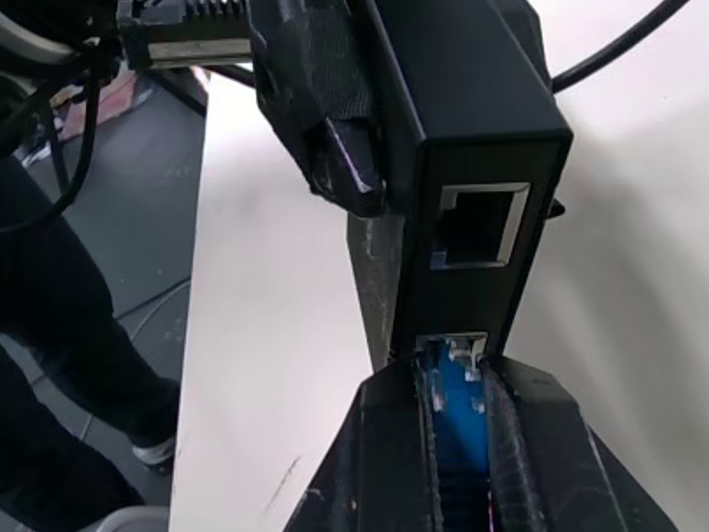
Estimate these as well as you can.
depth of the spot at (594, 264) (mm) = 214
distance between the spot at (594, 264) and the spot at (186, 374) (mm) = 147
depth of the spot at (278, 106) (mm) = 105
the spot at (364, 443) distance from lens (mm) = 72
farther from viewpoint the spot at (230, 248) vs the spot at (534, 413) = spot at (230, 248)
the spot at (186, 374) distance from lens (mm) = 253
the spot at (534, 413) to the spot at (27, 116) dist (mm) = 249
